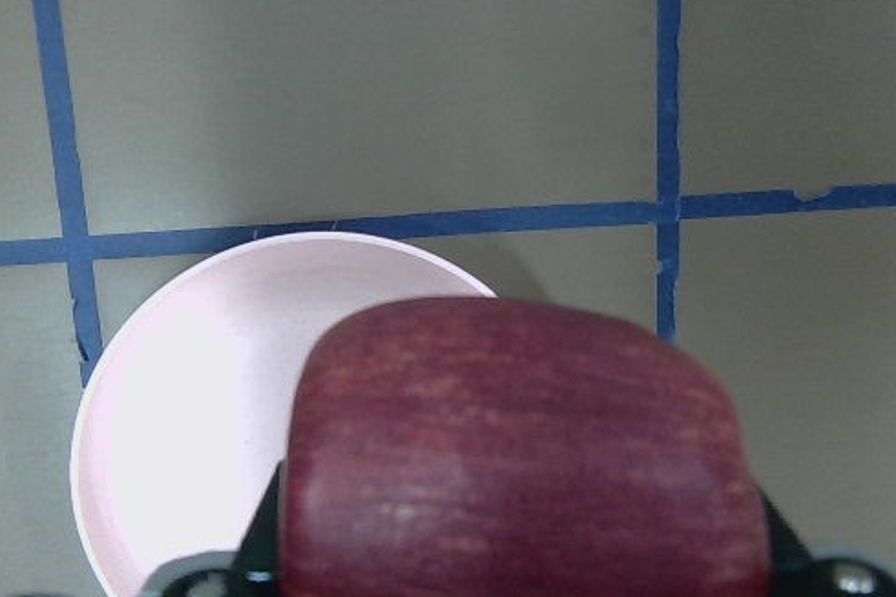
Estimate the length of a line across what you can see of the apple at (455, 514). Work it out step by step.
Actual size: about 6.7 cm
Endpoints: (281, 514), (763, 514)
Size in pixels = 763 - 281 = 482 px
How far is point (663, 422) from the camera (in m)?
0.12
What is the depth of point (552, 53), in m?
0.34
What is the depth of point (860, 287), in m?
0.37
